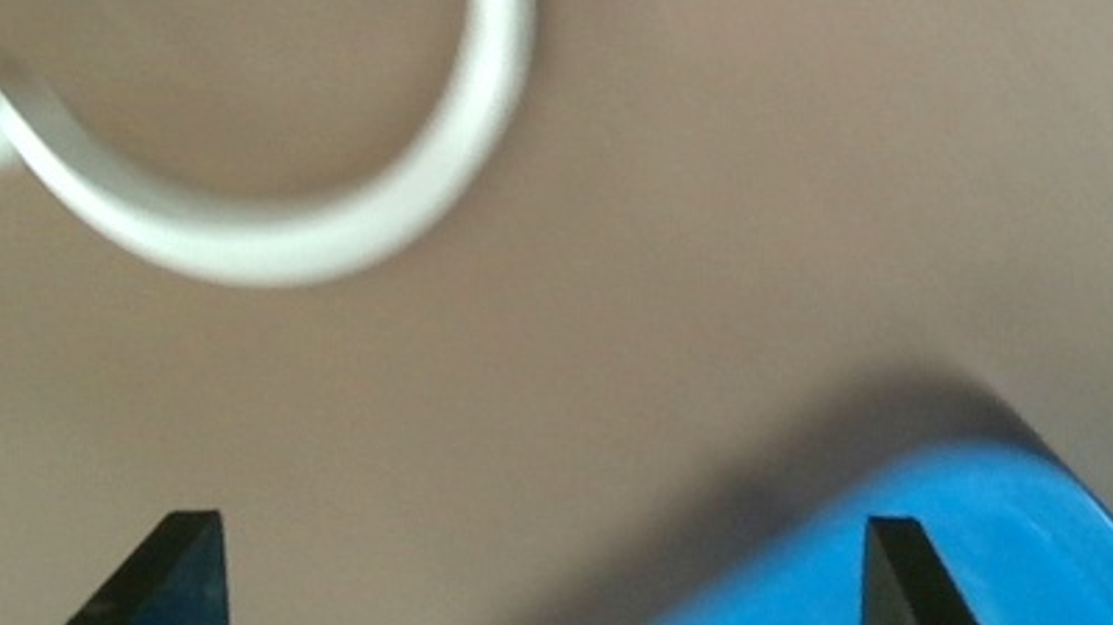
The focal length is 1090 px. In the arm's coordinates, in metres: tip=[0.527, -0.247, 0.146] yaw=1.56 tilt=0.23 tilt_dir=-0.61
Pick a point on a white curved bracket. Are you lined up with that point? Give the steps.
White curved bracket: at (400, 205)
Where the gripper would land: (644, 237)
Offset right in the picture ~ -0.063 m
Offset up in the picture ~ 0.016 m
Picture right, in the arm's axes = (cos(yaw), sin(yaw)) = (cos(1.56), sin(1.56)) = (0.011, 1.000)
Picture up, in the arm's axes = (-sin(yaw), cos(yaw)) = (-1.000, 0.011)
Move = offset right * picture right + offset up * picture up = -0.063 * (0.011, 1.000) + 0.016 * (-1.000, 0.011) = (-0.017, -0.063) m
Target = tip + move = (0.527, -0.247) + (-0.017, -0.063) = (0.510, -0.310) m
Distance to move = sqrt((-0.017)**2 + (-0.063)**2) = 0.065 m
Lined up (within 0.02 m)? 0.065 >= 0.02, so no
